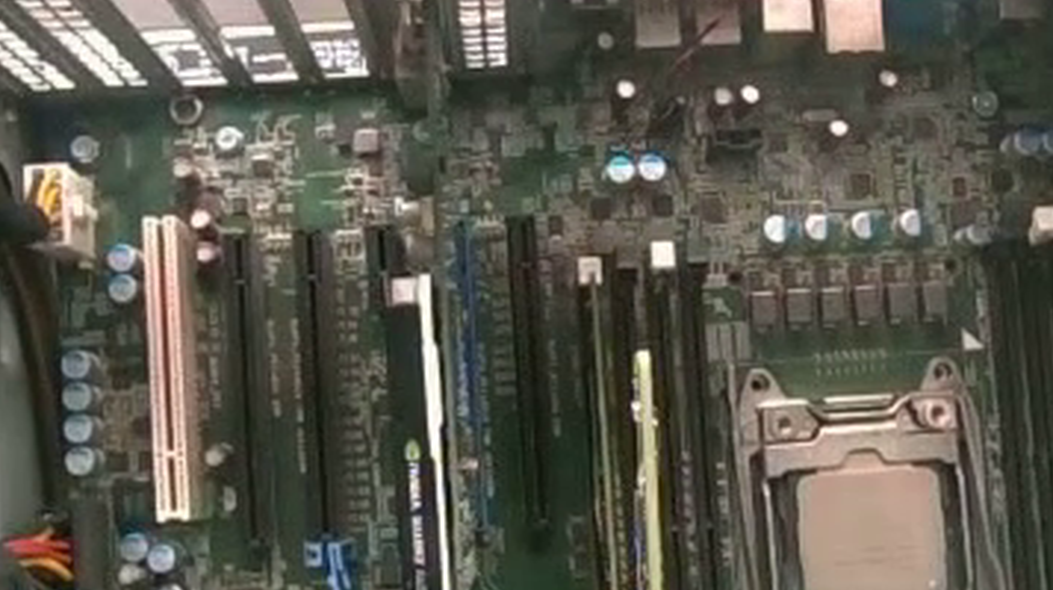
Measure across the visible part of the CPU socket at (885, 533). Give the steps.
Actual span ≈ 7.5 cm
Endpoints: (738, 545), (985, 525)
Apparent span = √((985 - 738)² + (545 - 525)²) = 248 px
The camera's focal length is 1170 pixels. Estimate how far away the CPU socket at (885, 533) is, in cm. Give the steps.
Distance from the camera = focal length × actual span / apparent span = 1170 × 7.5 / 248 = 35.4 cm
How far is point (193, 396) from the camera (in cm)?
33.1
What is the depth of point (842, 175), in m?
0.354
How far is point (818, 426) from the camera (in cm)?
34.5
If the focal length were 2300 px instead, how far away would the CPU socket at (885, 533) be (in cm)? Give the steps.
Distance from the camera = focal length × actual span / apparent span = 2300 × 7.5 / 248 = 69.6 cm
